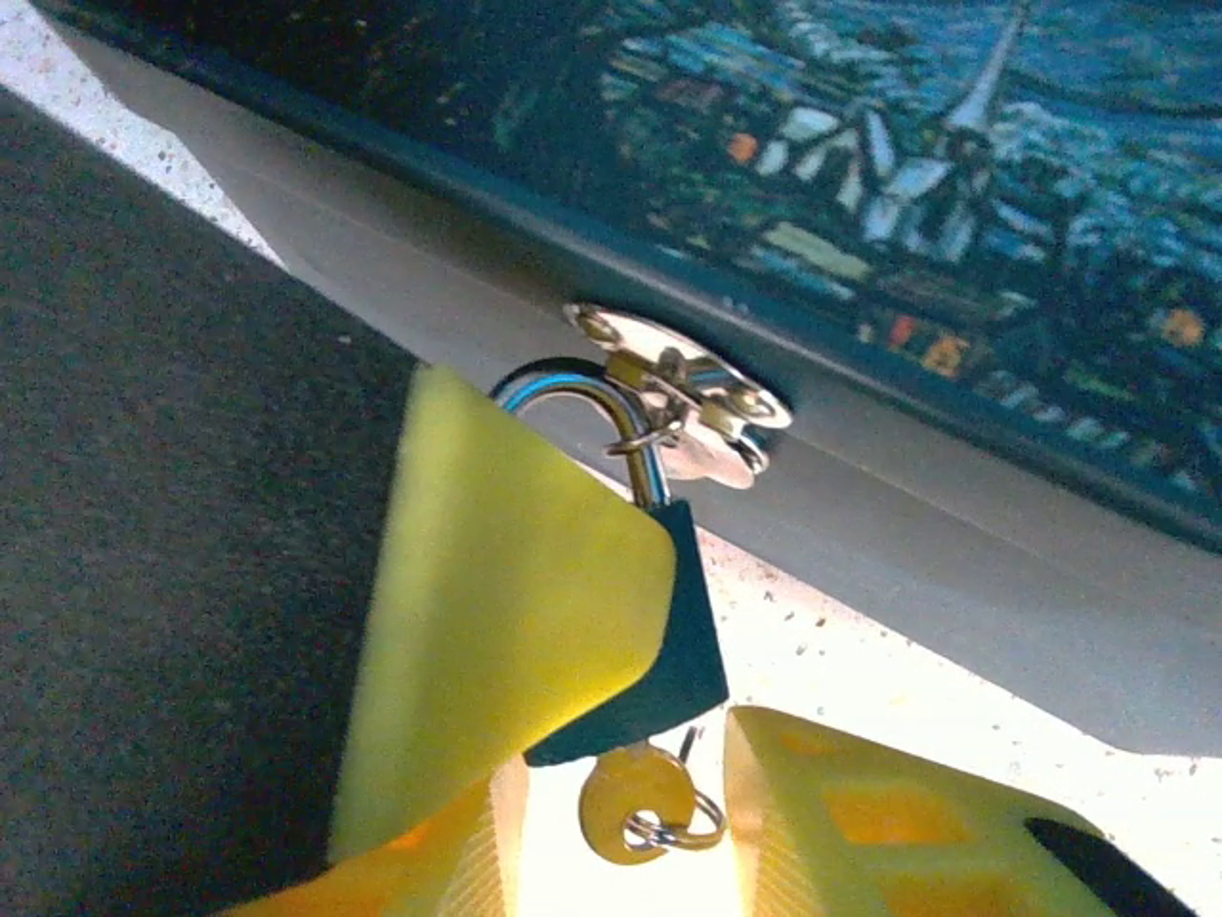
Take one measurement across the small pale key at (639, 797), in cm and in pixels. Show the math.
Physical size ~ 1.4 cm
Edge pixels: (605, 856), (666, 752)
Apparent size = sqrt((666 - 605)**2 + (856 - 752)**2) = 121 px
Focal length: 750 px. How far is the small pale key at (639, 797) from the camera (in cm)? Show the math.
Distance from the camera = focal length * physical size / apparent size = 750 * 1.4 / 121 = 8.7 cm
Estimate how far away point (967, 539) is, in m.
0.085
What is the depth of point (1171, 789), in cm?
14.3
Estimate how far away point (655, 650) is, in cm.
8.1
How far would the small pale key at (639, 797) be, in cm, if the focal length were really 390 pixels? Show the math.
Distance from the camera = focal length * physical size / apparent size = 390 * 1.4 / 121 = 4.5 cm
